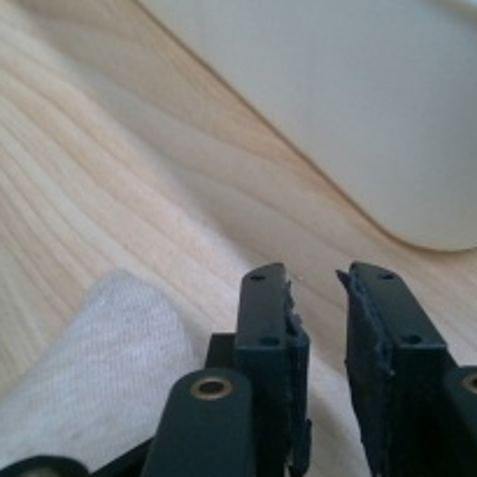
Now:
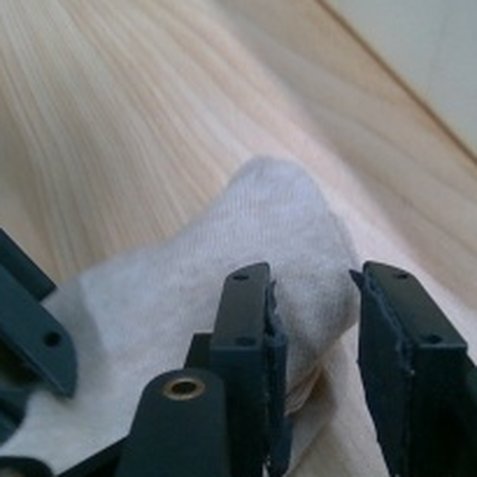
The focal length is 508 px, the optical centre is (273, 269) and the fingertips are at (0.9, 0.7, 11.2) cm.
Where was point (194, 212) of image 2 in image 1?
[50, 330]
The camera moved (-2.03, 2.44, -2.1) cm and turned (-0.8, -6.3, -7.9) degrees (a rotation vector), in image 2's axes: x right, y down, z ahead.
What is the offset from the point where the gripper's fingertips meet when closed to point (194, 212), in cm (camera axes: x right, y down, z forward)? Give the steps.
In image 1: (50, 330)
Lens distortion: small
Without the rotation = (50, 330) rotated by (0.8, 6.3, 7.9) degrees = (108, 294)
Shift in x = 108 - 194 = -86 px
Pixels from centre = 108 - 273 = -165 px
Depth = (focal length × move right - pixels from centre × move ahead) / shift = (508 × (-2.03) - (-165) × (-2.1)) / (-86) = (-1031.24 - 346.5) / (-86) = -1377.74 / (-86) = 16.0 cm
Right of the camera = (x - centre x) × depth / focal length = (194 - 273) × 16.0 / 508 = -2.5 cm
Down from the camera = (y - centre y) × depth / focal length = (212 - 269) × 16.0 / 508 = -1.8 cm
Offset = (right, down, depth) - fingertips = (-2.5, -1.8, 16.0) - (0.9, 0.7, 11.2) = (-3.4, -2.5, 4.8) cm
Would closing now pinch that exact spot? no
